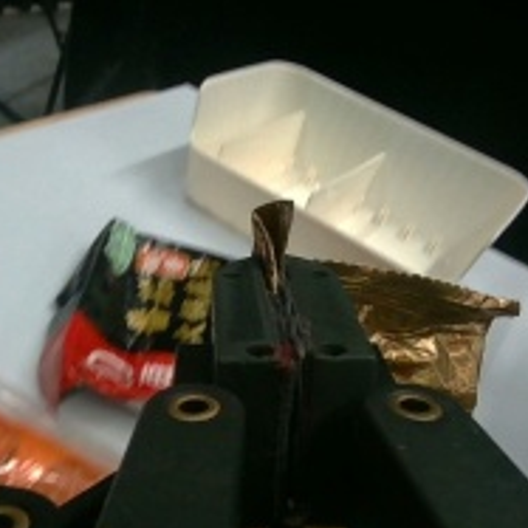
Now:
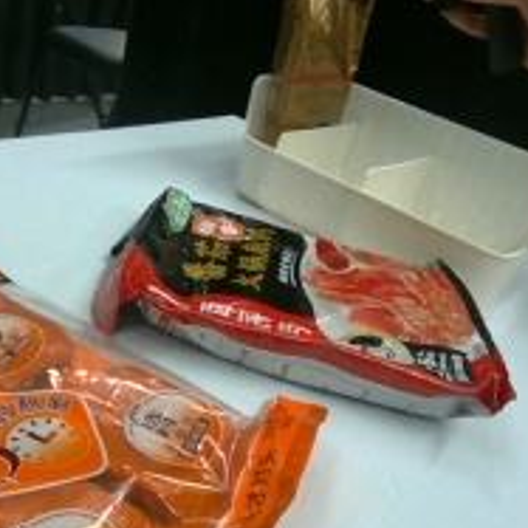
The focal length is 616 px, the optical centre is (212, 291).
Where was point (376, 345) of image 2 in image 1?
hidden
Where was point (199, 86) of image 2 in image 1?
[158, 8]
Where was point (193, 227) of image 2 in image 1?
[137, 265]
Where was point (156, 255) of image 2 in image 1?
[98, 313]
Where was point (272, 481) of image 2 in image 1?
out of view
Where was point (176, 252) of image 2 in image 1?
[119, 301]
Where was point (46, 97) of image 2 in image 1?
out of view
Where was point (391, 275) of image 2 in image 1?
hidden
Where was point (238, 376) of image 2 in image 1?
hidden
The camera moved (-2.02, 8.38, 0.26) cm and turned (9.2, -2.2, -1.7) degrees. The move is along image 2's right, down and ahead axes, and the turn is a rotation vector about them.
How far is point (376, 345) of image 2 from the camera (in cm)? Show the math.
Match in image 1: hidden, so can't triangulate
Depth by eye: about 30.8 cm
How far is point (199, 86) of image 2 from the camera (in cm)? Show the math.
Match in image 1: (158, 8)
Lens distortion: small
With the camera's turn undone = (158, 8) rotated by (-9.2, 2.2, 1.7) degrees = (191, 120)
Parallax in y = 120 - 86 = 34 px
Pixels from centre = 120 - 291 = -171 px
Depth = (focal length * move down - pixels from centre * move ahead) / parallax = (616 * 8.38 - (-171) * 0.26) / 34 = (5162.08 - (-44.46)) / 34 = 5206.54 / 34 = 153.1 cm
